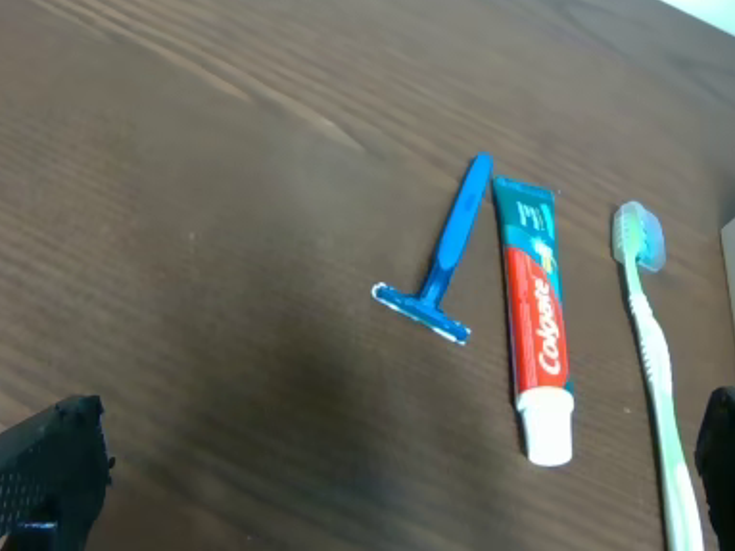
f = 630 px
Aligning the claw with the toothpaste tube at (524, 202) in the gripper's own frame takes 6.8 centimetres right and 6.5 centimetres down.
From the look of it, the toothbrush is 32.4 centimetres from the camera.
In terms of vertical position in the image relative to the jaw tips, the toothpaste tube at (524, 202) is further up.
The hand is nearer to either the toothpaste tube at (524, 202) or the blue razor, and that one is the blue razor.
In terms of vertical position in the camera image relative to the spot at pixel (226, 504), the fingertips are further up.
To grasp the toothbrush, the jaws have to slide right.
